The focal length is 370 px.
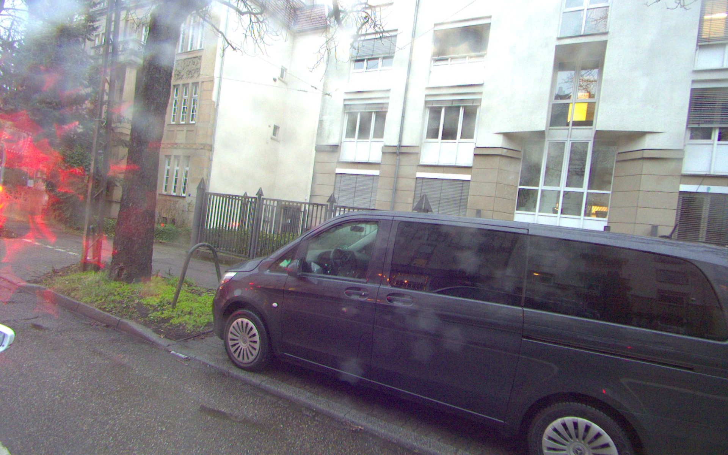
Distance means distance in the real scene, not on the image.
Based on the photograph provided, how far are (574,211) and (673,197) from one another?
12.7 ft

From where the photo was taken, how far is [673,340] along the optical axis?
7.90ft

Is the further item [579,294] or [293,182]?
[293,182]

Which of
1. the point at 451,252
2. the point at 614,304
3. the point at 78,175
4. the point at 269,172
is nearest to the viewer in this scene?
the point at 614,304

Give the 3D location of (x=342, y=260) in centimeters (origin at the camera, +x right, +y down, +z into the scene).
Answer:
(-25, 24, 415)

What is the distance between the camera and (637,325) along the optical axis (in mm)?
2495

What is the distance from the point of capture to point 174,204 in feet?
66.1

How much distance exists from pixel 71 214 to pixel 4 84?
192 inches

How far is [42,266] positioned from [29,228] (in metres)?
8.87

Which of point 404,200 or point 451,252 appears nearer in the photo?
point 451,252

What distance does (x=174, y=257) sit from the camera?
38.1 ft

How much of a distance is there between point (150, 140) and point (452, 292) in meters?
6.03

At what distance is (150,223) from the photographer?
6.58 m

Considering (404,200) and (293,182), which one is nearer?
(404,200)

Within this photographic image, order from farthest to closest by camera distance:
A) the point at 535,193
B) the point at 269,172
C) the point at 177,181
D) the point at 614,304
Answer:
the point at 269,172, the point at 177,181, the point at 535,193, the point at 614,304

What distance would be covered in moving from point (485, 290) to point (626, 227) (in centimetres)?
1141

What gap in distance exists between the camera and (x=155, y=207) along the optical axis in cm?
675

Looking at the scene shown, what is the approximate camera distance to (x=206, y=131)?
2047cm

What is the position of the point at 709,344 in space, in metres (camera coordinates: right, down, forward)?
(2.12, 0.63, 2.31)

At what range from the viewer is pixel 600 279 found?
2664 mm

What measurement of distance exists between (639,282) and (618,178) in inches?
461

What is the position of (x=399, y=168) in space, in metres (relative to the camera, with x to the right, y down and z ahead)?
(1.34, -2.69, 15.08)

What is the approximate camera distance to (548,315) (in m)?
2.69
